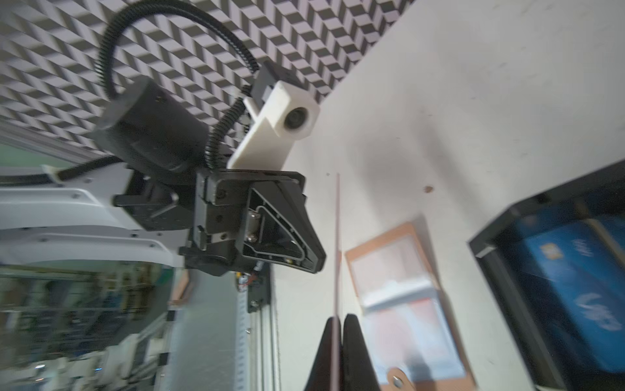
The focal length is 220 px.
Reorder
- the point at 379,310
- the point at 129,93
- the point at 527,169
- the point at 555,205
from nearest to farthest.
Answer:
the point at 555,205
the point at 129,93
the point at 527,169
the point at 379,310

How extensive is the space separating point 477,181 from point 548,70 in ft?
0.42

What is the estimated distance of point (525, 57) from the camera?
0.805 feet

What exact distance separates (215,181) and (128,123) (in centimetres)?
8.3

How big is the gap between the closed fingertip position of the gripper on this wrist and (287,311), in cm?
30.5

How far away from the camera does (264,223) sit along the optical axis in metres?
0.19

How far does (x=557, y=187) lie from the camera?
0.14 m

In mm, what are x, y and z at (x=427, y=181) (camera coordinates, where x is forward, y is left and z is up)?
(274, -130, 25)

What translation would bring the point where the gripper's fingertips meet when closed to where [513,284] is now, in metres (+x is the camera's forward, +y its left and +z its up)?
(0.072, -0.145, -0.008)

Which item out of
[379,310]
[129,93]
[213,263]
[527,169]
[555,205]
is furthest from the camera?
[213,263]

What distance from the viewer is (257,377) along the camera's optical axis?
0.37 meters

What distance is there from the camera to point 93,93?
472 mm

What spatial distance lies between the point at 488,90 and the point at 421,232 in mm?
177

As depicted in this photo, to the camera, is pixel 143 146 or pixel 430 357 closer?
pixel 143 146

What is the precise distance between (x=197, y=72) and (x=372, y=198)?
47.0 centimetres

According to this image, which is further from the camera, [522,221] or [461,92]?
[461,92]

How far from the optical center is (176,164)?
0.20m

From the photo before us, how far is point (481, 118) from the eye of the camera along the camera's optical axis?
25.5 cm

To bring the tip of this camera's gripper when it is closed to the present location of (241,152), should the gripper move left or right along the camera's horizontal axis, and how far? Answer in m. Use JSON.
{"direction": "left", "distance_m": 0.068}

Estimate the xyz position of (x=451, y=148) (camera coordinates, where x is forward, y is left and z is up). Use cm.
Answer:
(26.7, -15.7, 6.2)

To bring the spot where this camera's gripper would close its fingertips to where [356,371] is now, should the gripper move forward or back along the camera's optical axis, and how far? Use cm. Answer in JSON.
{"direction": "back", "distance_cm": 3.1}

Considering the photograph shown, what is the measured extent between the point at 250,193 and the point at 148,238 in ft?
0.90

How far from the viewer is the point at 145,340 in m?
0.76

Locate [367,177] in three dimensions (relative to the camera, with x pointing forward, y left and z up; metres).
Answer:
(0.338, -0.068, 0.037)

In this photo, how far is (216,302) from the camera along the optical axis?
21.04 inches

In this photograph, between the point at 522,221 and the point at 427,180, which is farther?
the point at 427,180

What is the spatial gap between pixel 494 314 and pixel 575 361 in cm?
5.2
